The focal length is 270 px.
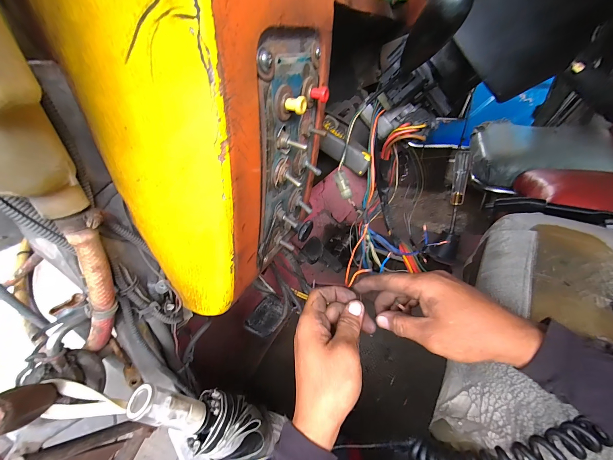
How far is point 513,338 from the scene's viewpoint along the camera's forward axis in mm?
223

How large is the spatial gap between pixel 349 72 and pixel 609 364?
499 millimetres

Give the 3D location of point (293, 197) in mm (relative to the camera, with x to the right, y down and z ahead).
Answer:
(-15, -36, 302)

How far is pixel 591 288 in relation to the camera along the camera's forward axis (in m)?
0.353

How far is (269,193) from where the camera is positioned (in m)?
0.246

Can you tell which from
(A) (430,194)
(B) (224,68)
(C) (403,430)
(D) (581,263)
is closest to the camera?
(B) (224,68)

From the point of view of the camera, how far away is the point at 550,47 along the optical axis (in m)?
0.227

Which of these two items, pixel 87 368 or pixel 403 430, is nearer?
pixel 87 368

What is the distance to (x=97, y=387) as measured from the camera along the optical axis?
266mm

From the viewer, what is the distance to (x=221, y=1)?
0.449 feet

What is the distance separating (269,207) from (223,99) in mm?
115

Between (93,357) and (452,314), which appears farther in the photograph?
(93,357)

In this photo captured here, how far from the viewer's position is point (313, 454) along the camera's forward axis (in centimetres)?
23.2

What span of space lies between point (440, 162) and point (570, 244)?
1.127 m

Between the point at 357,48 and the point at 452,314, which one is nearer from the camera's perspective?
the point at 452,314

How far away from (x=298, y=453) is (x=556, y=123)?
1682 mm

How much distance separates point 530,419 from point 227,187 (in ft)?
1.068

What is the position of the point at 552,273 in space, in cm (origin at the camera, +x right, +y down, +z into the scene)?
(34.7, 6.1, 38.3)

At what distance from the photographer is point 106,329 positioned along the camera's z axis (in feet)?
0.871

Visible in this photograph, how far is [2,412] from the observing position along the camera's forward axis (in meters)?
0.177

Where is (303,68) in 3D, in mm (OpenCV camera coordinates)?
(-2, -135, 226)

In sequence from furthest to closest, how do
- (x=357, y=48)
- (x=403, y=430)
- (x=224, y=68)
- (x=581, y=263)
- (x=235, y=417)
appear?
(x=403, y=430) > (x=357, y=48) > (x=581, y=263) > (x=235, y=417) > (x=224, y=68)

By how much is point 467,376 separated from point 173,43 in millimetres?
385
